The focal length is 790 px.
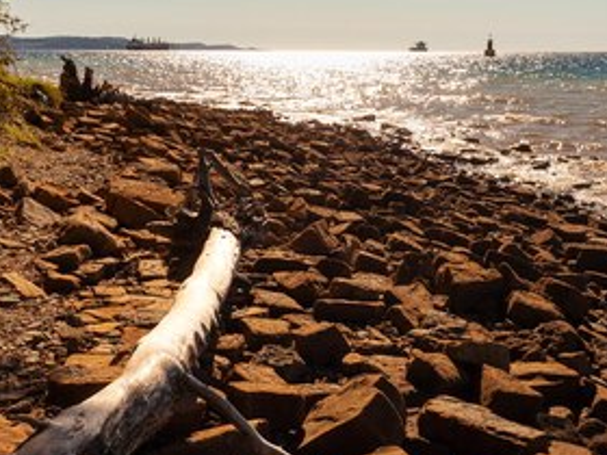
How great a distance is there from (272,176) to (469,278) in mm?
7115

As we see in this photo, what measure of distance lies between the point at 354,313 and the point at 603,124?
2682 cm

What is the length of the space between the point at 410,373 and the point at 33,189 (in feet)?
18.4

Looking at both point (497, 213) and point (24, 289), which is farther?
point (497, 213)

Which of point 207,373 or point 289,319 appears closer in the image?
point 207,373

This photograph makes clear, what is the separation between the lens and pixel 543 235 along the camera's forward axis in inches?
453

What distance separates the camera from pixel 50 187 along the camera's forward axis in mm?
9285

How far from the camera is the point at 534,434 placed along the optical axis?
15.0 ft

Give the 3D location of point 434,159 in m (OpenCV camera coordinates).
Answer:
(3.60, -1.87, 21.34)

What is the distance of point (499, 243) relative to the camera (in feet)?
34.6

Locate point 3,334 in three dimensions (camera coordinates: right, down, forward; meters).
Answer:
(-2.07, 0.74, 5.53)

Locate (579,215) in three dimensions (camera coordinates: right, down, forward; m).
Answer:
(5.02, -0.22, 14.09)

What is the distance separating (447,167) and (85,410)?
1680 centimetres

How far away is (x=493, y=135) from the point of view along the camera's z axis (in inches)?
1113

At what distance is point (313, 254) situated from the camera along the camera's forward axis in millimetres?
8728

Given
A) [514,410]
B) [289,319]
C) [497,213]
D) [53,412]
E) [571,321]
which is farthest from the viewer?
[497,213]

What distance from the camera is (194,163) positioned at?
14.1m

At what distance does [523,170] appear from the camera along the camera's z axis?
20073 mm

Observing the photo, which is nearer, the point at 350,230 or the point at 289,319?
the point at 289,319

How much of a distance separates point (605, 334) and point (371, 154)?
43.0 ft

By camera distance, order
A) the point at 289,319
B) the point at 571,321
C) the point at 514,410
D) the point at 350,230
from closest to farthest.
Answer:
the point at 514,410 → the point at 289,319 → the point at 571,321 → the point at 350,230

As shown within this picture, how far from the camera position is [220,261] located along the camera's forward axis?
6.79 metres

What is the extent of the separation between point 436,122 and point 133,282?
93.0 ft
